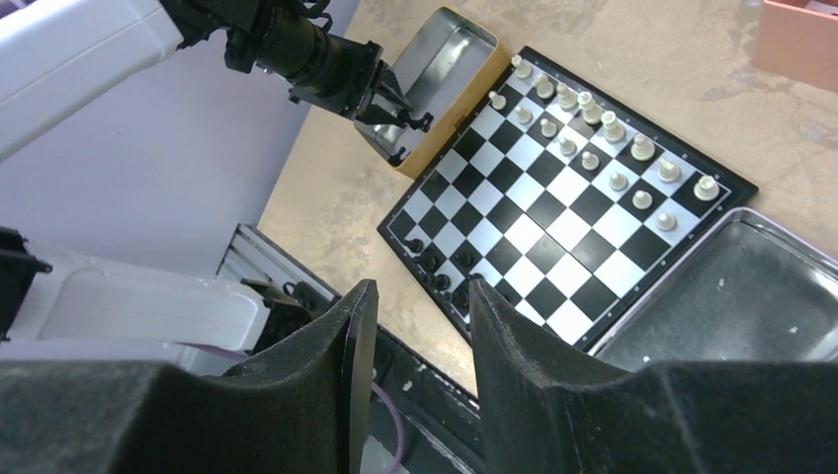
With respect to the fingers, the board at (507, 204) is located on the right.
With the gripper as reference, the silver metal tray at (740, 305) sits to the right.
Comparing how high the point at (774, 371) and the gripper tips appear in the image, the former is lower.
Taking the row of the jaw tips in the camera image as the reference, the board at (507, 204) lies above it.
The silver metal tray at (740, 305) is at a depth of 35.0 cm.
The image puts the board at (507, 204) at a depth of 46.3 cm.
